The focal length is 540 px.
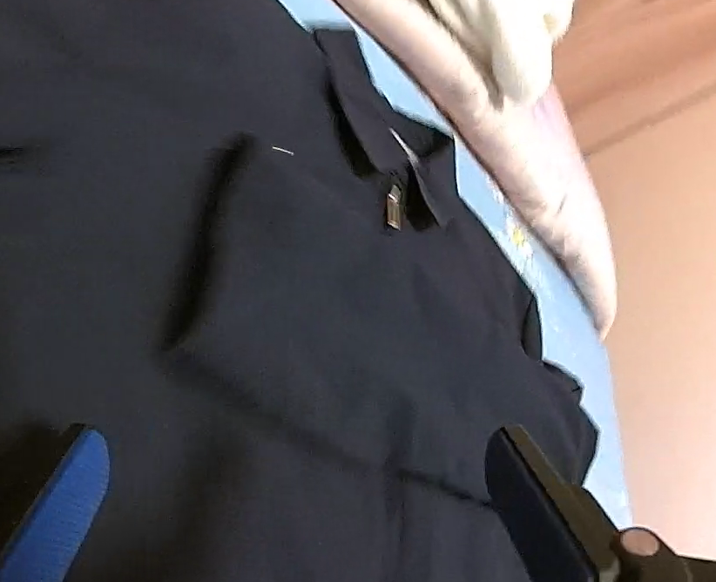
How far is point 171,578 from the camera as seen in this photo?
129 millimetres

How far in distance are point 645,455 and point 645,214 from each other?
618 millimetres

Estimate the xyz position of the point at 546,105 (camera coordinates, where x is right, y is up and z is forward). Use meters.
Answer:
(0.299, 0.284, 0.756)

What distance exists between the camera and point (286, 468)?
0.598 feet

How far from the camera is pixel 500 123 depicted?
527 millimetres

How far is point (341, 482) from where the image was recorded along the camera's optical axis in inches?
8.02

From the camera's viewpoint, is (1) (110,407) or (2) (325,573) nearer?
(1) (110,407)

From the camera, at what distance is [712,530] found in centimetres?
81.7

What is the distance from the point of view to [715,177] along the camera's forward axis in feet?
3.693

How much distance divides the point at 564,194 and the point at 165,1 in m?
0.571

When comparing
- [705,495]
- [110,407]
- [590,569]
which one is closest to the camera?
[590,569]

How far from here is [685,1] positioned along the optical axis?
1005 mm

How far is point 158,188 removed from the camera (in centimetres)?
17.5

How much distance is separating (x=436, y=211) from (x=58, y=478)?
0.312 m

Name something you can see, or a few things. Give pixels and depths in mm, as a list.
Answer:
- navy zip jacket [39, 66]: 144 mm

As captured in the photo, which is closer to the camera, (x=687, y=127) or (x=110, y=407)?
(x=110, y=407)

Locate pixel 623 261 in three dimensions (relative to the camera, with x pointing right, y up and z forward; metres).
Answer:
(0.690, 0.073, 1.253)

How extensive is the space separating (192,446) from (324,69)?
9.29 inches
